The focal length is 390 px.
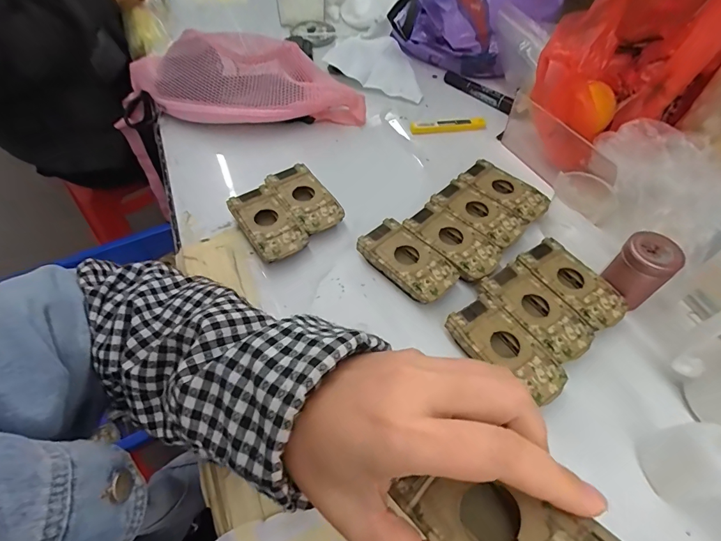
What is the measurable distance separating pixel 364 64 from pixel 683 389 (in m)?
0.565

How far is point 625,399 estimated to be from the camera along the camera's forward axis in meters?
0.329

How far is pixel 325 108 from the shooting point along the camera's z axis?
522 mm

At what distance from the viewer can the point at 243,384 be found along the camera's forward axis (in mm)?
184

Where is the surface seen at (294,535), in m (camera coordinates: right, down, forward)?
(-0.044, 0.176, 0.258)

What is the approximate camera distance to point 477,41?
0.576m

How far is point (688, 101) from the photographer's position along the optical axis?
41.9cm

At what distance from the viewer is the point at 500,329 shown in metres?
0.335

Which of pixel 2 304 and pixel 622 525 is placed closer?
pixel 2 304

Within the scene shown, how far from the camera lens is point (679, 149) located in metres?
0.373

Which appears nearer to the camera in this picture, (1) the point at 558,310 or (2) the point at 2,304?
(2) the point at 2,304

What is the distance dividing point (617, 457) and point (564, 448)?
4.1cm

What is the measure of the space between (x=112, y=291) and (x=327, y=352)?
0.190 m

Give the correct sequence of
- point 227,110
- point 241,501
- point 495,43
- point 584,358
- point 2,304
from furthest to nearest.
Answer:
1. point 495,43
2. point 227,110
3. point 584,358
4. point 241,501
5. point 2,304

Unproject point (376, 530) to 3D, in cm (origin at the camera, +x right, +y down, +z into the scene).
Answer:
(0.7, 10.9, 16.3)

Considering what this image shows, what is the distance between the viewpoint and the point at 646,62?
0.457 meters

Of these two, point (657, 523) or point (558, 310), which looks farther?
point (558, 310)

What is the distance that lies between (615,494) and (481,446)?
228 mm

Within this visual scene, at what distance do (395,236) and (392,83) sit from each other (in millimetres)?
318

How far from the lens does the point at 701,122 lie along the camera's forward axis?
0.404 metres

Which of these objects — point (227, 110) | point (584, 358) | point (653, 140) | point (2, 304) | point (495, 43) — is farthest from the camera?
point (495, 43)

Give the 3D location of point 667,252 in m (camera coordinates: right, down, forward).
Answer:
(0.261, -0.015, 0.337)
